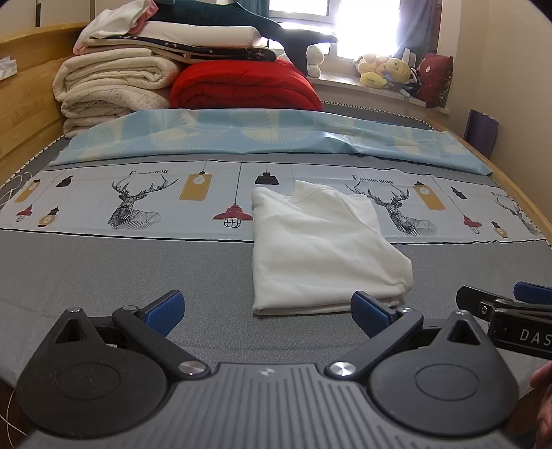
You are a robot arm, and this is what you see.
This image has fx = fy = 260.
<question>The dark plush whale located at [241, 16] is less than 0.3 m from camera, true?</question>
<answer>No.</answer>
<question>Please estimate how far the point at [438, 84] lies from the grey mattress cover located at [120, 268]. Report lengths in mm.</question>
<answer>1788 mm.</answer>
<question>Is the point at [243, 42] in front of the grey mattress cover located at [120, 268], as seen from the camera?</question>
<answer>No.</answer>
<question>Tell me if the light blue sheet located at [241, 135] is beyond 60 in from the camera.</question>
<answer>No.</answer>
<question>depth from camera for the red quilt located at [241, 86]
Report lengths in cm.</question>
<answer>80.0 cm.</answer>
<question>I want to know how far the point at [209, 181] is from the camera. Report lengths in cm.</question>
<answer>60.1 cm.</answer>
